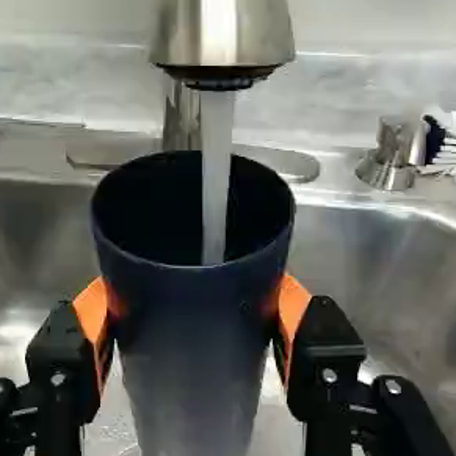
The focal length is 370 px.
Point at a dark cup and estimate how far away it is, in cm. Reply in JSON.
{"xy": [195, 325], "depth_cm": 12.1}
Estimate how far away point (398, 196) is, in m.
0.345
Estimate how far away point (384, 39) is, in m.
0.392
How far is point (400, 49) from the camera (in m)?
0.382
